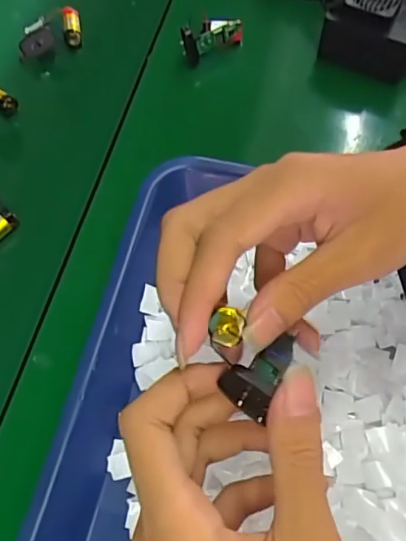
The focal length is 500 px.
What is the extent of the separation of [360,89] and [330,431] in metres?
0.303

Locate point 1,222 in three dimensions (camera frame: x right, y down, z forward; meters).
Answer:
(-0.154, -0.037, 0.386)

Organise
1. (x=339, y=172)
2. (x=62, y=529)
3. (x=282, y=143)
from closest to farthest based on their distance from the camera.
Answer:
(x=339, y=172), (x=62, y=529), (x=282, y=143)

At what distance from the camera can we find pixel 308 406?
18.2 cm

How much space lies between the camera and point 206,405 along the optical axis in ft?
0.676

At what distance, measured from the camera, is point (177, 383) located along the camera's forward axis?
0.195 meters

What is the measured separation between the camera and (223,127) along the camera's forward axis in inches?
20.81

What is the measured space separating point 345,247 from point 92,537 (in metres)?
0.237

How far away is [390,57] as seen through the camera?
16.48 inches

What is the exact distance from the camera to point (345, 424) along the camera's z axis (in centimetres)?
31.9

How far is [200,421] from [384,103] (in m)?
0.365

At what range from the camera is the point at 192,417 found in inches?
8.08

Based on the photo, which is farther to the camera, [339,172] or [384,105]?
[384,105]

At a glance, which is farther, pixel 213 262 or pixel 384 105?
pixel 384 105

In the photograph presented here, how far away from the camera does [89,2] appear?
491 millimetres

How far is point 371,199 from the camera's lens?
20.5 cm

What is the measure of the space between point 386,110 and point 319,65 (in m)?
0.075

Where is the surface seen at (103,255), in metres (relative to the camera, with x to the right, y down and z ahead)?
(-0.111, -0.017, 0.558)

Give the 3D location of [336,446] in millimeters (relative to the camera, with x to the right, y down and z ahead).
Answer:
(83, 110, 312)

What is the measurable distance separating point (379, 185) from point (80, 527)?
0.898ft

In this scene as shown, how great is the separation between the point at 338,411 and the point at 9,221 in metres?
0.279

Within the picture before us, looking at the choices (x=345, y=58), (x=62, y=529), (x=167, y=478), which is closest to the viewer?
(x=167, y=478)

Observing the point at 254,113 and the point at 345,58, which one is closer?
the point at 345,58
